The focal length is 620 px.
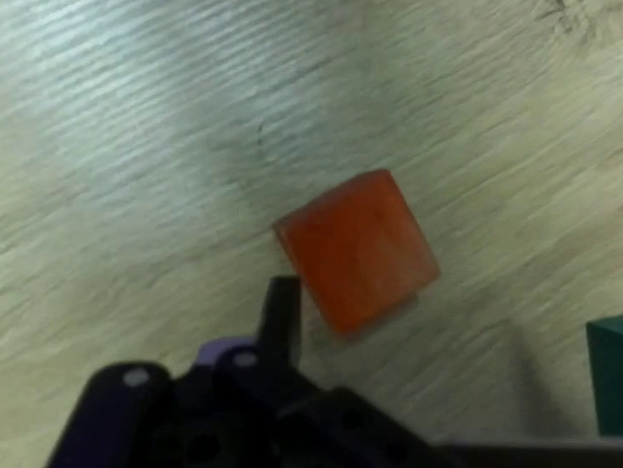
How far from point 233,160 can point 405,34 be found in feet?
0.26

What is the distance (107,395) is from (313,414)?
0.04 metres

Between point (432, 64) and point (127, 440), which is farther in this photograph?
point (432, 64)

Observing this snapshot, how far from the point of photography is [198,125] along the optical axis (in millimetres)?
221

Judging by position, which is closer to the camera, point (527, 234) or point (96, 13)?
point (96, 13)

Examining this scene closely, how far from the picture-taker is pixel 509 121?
0.780ft

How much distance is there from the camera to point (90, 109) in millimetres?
215

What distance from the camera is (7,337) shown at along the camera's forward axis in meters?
0.21

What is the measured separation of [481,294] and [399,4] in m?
0.11

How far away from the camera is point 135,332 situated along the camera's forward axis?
220 millimetres

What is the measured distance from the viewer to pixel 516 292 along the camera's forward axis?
241 mm

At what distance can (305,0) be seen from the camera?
22.5 cm

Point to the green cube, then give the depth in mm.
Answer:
(614, 371), 229 mm

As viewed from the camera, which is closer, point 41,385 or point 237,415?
point 237,415

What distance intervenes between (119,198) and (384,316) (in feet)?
0.34

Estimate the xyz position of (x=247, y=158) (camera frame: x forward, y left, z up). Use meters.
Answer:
(0.223, 0.023, 0.027)

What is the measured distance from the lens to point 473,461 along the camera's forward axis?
9.1 cm

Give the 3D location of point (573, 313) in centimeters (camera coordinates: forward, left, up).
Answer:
(24.5, -10.5, -3.2)
